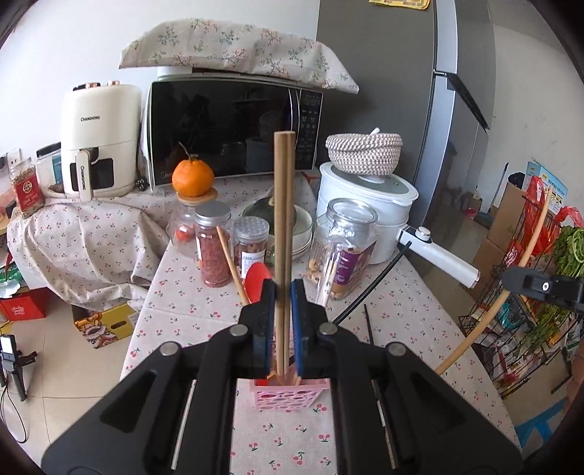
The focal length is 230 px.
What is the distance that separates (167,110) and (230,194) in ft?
0.93

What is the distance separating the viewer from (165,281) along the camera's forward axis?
369 mm

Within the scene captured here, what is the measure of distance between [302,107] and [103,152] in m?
0.51

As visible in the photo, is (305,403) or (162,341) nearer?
(305,403)

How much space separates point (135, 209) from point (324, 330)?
1.725 ft

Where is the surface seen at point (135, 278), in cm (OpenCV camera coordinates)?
(-39.4, 13.1, 49.9)

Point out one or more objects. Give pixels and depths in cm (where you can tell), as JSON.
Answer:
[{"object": "cherry-print tablecloth", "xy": [292, 439]}, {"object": "pink holder", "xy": [292, 395], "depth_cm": 18.1}]

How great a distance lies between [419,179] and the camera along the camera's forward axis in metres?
0.53

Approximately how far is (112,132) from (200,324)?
0.46 m

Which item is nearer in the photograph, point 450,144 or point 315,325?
point 315,325

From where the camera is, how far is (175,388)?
0.168 feet

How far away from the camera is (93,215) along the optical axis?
38.8cm

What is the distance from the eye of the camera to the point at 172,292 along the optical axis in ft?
1.16

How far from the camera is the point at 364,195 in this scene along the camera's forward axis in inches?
15.22

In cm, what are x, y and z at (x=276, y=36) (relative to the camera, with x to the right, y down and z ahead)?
(-1.3, -44.4, 37.5)

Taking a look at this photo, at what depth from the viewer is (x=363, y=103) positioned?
2.021 feet

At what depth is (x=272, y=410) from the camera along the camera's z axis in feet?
0.69

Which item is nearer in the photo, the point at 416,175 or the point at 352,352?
the point at 352,352
